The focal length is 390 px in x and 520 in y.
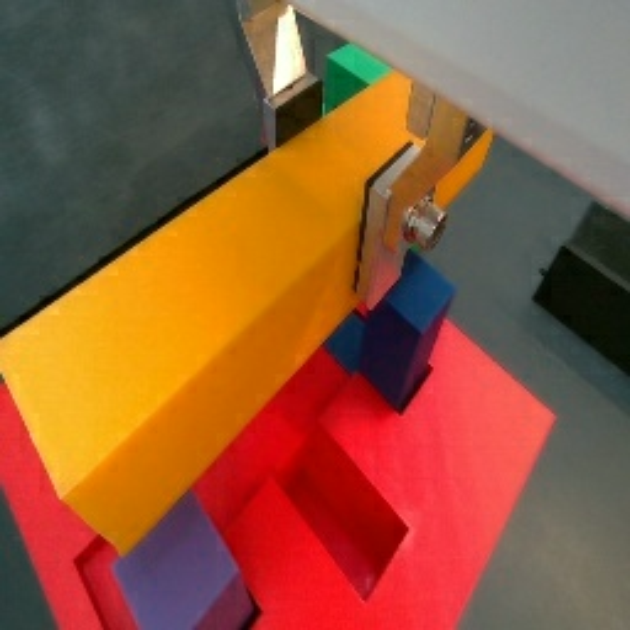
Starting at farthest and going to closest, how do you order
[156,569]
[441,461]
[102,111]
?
1. [102,111]
2. [441,461]
3. [156,569]

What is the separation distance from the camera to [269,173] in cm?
12.4

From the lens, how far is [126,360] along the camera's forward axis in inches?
3.48

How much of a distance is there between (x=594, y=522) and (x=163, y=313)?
0.280 m

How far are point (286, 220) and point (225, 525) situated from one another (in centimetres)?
13.0

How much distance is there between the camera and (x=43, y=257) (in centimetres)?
30.3

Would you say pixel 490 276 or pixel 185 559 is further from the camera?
pixel 490 276

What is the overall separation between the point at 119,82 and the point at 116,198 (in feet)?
0.244

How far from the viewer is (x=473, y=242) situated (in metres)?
0.363

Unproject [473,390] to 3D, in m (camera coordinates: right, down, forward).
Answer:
(0.096, 0.031, 0.223)

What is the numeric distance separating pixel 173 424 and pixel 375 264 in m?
0.068

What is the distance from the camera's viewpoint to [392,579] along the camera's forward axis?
175 millimetres

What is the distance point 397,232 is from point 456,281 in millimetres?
248

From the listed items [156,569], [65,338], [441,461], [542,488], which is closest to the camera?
[65,338]

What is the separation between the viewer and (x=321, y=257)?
10.8cm

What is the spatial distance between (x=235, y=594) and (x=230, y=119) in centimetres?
33.9

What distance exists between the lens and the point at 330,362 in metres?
0.240

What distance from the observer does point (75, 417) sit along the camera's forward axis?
0.266 feet

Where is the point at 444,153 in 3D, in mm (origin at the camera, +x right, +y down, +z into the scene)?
(35, -32, 99)

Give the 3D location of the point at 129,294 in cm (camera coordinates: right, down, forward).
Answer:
(-4.5, -0.5, 9.7)

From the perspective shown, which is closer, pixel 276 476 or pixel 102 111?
pixel 276 476

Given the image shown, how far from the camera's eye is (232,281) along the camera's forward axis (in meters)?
0.102

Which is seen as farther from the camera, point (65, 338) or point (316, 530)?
point (316, 530)
